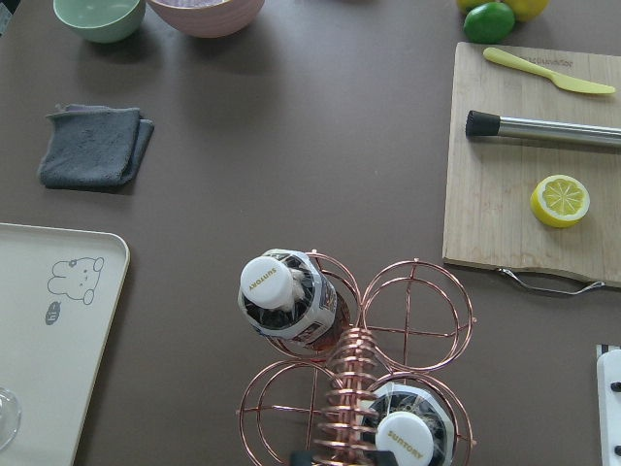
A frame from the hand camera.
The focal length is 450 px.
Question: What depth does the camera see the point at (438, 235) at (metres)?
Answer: 0.547 metres

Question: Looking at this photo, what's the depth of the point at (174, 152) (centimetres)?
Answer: 61.3 centimetres

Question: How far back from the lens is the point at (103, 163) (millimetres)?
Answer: 597 millimetres

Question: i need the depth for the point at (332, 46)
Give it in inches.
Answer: 26.4 inches

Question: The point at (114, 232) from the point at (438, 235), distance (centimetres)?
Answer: 40.4 centimetres

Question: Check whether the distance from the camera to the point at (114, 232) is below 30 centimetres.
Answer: no

